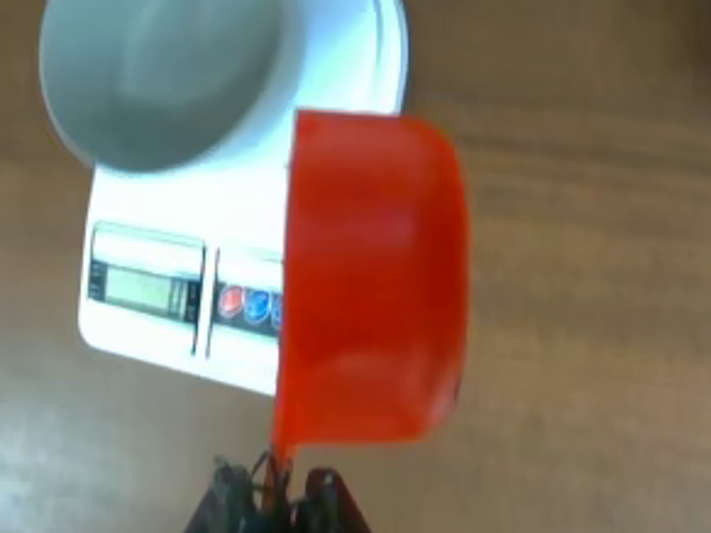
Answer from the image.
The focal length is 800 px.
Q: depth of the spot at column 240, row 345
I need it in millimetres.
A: I'd say 370 mm.
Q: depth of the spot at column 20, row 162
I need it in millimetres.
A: I'd say 444 mm.
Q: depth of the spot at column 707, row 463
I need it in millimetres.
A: I'd say 316 mm.
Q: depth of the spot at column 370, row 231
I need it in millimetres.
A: I'd say 97 mm.
